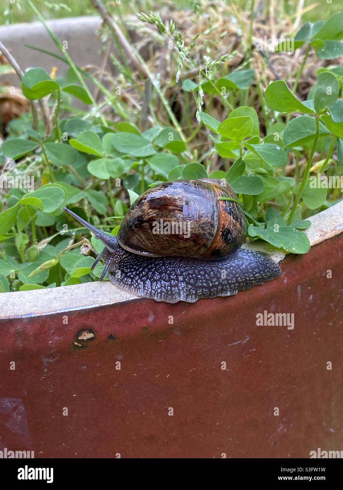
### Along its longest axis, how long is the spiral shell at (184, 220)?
1.2 inches

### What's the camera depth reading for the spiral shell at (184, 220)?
7.2 inches

